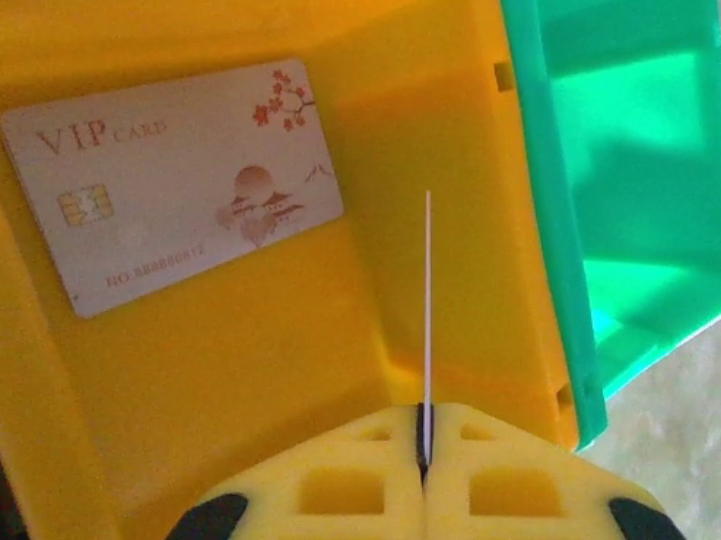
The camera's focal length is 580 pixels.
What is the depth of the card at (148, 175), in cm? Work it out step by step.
Real span ≈ 8.5 cm
Endpoints: (37, 218), (316, 111)
Apparent span = √((316 - 37)² + (218 - 111)²) = 299 px
Depth = focal length · real span / apparent span = 580 · 8.5 / 299 = 16.5 cm
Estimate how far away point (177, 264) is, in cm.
16.3
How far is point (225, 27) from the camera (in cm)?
13.5
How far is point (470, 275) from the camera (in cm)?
16.6
